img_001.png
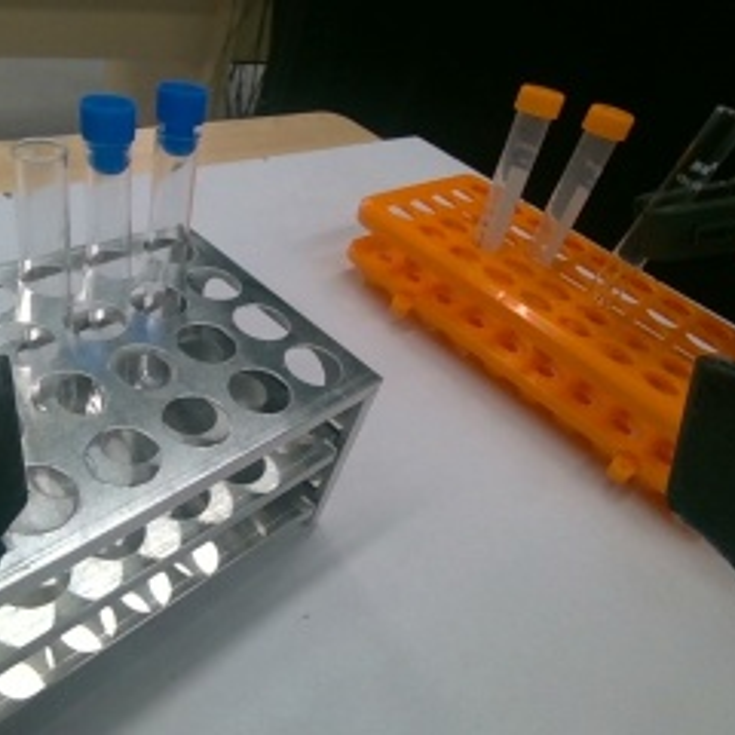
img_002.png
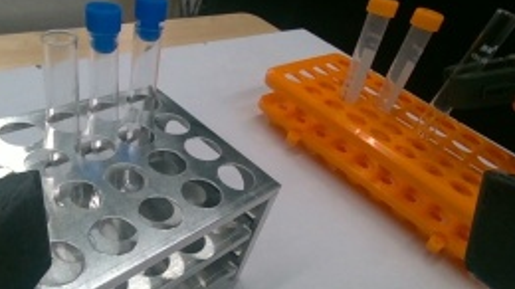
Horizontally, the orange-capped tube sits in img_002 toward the right.
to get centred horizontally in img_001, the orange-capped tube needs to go left.
